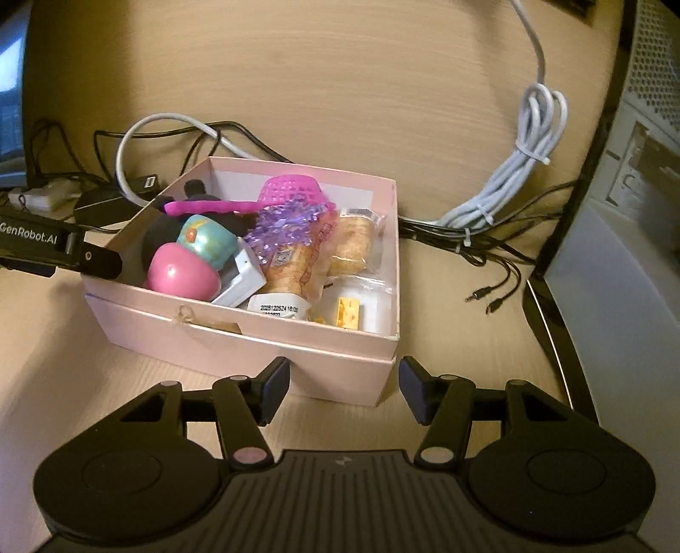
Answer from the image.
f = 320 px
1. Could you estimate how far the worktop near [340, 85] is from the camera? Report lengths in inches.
10.4 in
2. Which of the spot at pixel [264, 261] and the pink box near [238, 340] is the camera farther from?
The spot at pixel [264, 261]
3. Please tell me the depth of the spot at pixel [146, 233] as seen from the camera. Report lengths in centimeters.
19.9 cm
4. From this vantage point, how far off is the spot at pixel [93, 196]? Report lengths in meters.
0.290 m
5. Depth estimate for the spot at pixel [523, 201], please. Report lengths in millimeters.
289 mm
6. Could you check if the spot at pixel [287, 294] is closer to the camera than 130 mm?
Nope
